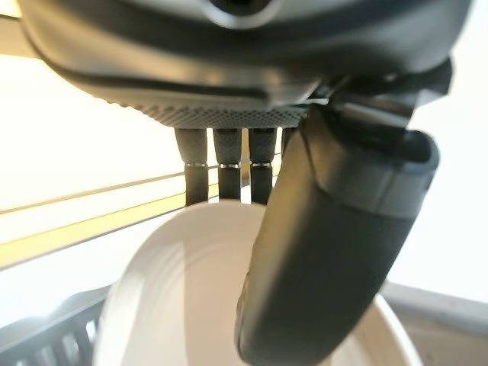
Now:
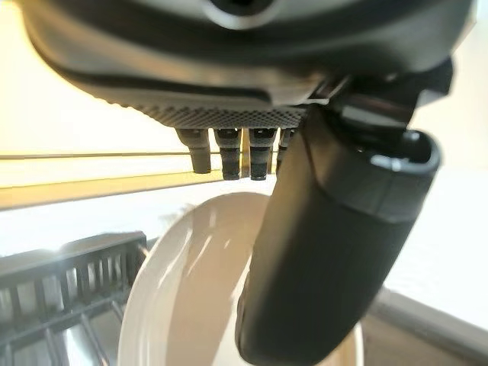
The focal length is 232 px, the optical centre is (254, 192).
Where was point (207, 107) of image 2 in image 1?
on the gripper
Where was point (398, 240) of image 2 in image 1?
on the gripper
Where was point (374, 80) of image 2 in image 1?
on the gripper
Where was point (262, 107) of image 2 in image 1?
on the gripper
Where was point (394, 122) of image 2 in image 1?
on the gripper
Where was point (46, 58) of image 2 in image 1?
on the gripper
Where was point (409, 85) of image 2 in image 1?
on the gripper
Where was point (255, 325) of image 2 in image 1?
on the gripper
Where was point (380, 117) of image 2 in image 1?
on the gripper
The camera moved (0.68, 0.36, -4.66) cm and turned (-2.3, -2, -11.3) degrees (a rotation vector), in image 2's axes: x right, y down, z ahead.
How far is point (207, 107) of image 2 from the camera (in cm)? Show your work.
Match in image 1: it moves with the camera, so can't triangulate
Estimated depth ~ 6.3 cm
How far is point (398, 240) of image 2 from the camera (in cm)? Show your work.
Match in image 1: it moves with the camera, so can't triangulate
Estimated depth ~ 5.6 cm
